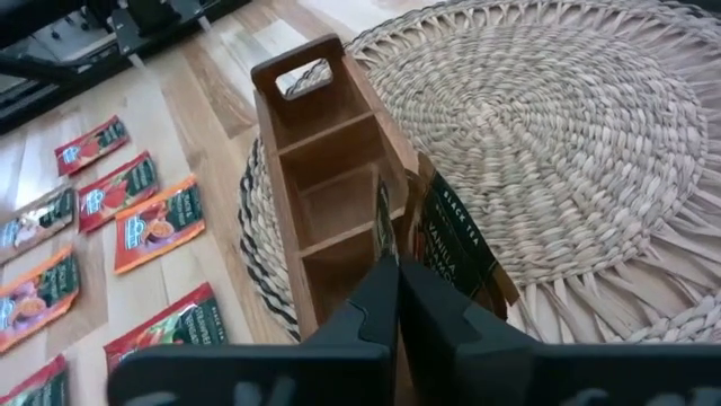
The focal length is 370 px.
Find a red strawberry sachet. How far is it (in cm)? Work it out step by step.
Location: (116, 192)
Edge pixels: (79, 214), (155, 169)
Span in the image = sqrt((155 - 79)^2 + (214 - 169)^2) = 88 px
True span: about 7.6 cm
Depth = focal length * true span / span in the image = 370 * 7.6 / 88 = 32.0 cm
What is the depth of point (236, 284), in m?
0.238
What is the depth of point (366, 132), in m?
0.227
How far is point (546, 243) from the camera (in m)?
0.196
